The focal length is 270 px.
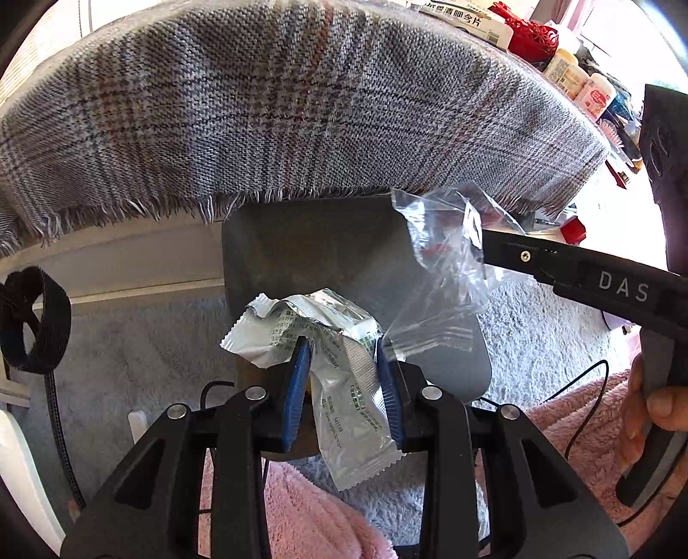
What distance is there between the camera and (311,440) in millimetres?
139

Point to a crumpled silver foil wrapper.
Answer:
(339, 369)

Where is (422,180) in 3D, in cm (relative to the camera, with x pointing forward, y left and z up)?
(21.4, -6.8, 8.5)

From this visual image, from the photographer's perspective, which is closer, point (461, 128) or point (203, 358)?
point (461, 128)

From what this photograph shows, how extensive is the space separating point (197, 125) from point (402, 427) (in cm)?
17.1

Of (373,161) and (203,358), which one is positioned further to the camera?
(203,358)

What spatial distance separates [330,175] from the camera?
0.186 metres

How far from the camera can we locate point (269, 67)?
0.322 ft

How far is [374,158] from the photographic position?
18.0cm

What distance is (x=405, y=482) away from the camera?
32.3cm

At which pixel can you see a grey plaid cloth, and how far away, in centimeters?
[280,107], 12.4 centimeters

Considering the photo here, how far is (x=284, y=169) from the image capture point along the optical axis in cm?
16.9

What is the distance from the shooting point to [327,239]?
0.200 meters

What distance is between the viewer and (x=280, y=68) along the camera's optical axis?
0.328 ft

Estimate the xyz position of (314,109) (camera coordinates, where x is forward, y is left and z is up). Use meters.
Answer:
(0.131, 0.017, 0.097)

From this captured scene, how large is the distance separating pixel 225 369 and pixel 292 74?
36.9 centimetres

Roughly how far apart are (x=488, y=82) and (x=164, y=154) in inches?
8.44

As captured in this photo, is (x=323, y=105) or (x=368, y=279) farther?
(x=368, y=279)

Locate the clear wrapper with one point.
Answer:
(447, 267)

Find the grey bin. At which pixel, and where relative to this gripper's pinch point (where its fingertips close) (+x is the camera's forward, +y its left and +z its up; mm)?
(310,254), offset (62, 25, 52)

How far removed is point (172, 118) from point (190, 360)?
0.341 m
